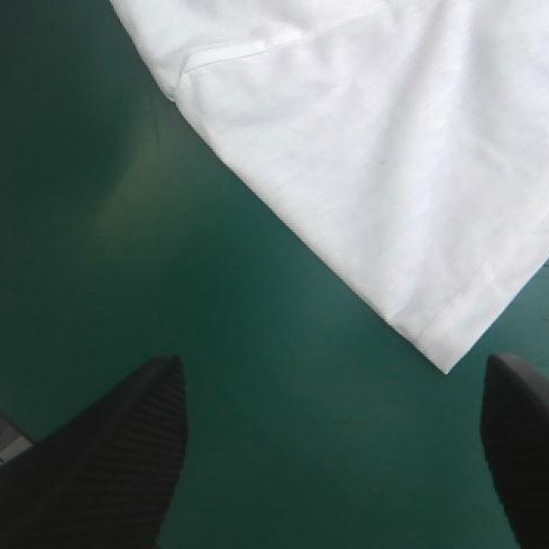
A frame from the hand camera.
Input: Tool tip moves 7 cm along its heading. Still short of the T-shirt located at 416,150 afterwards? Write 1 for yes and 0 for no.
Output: 1
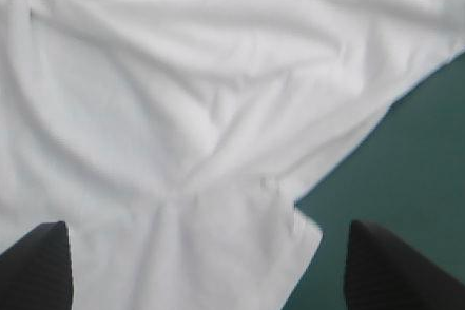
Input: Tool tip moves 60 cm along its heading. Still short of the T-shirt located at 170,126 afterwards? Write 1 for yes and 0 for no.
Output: 0
